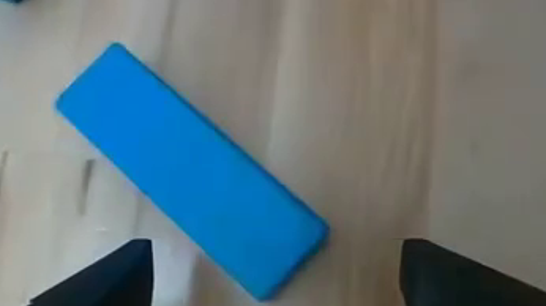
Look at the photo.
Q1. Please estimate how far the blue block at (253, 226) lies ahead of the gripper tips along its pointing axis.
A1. Approx. 1.7 centimetres

